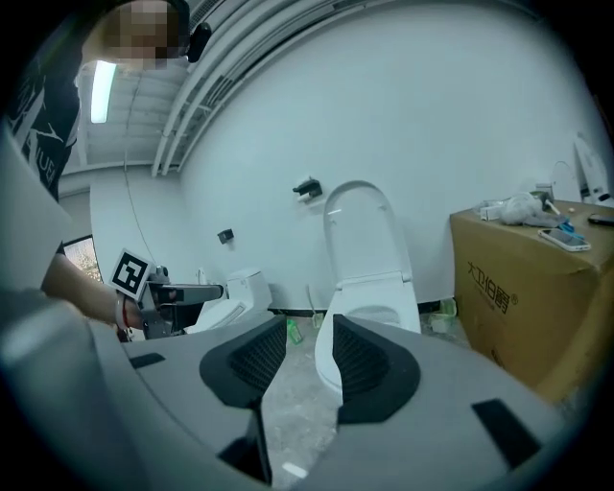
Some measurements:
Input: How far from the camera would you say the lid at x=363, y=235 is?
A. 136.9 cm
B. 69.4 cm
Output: B
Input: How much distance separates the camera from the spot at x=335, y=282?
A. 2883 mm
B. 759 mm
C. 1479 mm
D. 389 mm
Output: B
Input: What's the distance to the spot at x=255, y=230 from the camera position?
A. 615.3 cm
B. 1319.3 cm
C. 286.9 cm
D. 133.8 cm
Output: D
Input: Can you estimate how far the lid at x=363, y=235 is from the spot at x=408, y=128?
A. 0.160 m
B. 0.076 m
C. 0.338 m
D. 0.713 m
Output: D
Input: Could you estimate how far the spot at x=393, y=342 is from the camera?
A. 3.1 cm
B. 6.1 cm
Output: B
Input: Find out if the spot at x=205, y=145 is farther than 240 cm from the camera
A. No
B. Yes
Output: A
